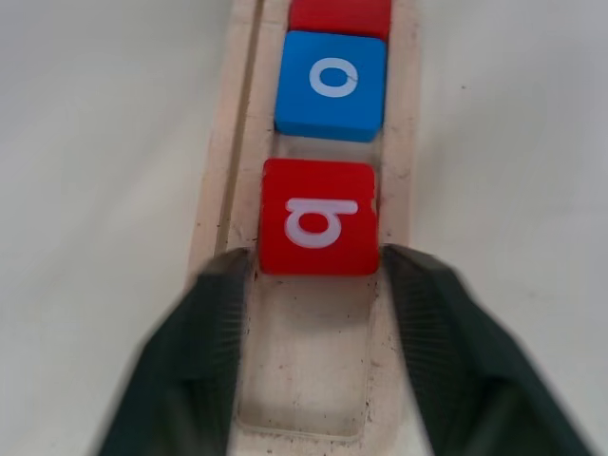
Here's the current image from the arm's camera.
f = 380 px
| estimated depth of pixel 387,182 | 0.110 metres |
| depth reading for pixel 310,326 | 0.105 metres |
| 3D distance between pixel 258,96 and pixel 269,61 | 0.012 metres |
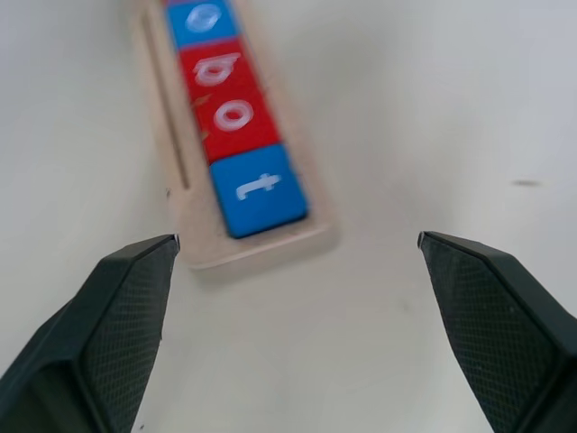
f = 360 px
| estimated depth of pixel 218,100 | 0.142 metres |
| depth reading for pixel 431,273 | 0.101 metres |
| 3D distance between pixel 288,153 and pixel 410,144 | 0.066 metres |
